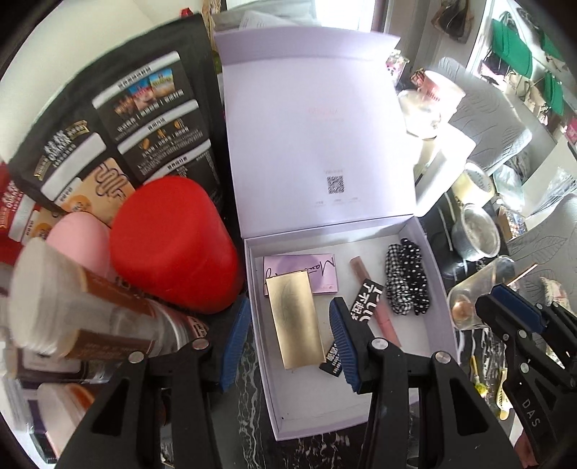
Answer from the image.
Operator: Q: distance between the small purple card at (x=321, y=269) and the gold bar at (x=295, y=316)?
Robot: Roughly 7.5 centimetres in a straight line.
